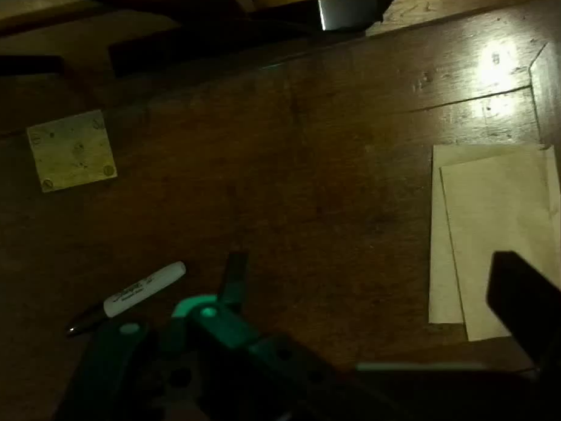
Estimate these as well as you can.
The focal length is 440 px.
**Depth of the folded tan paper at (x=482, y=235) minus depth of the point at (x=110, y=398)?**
30.9cm

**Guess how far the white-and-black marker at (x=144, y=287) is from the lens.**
42.7cm

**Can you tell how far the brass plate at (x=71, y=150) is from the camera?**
42.2cm

